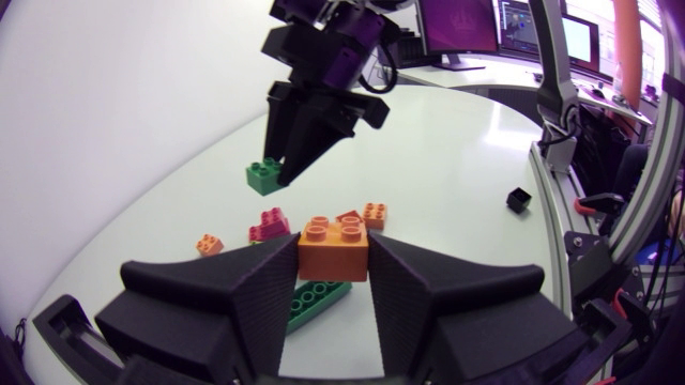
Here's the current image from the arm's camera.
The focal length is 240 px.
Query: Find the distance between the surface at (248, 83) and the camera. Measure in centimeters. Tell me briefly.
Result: The camera depth at the surface at (248, 83) is 83.2 cm.
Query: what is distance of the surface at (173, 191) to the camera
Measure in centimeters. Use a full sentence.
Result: The camera is separated from the surface at (173, 191) by 51.3 cm.
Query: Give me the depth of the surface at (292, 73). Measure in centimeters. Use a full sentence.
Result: The picture puts the surface at (292, 73) at a depth of 22.7 cm.
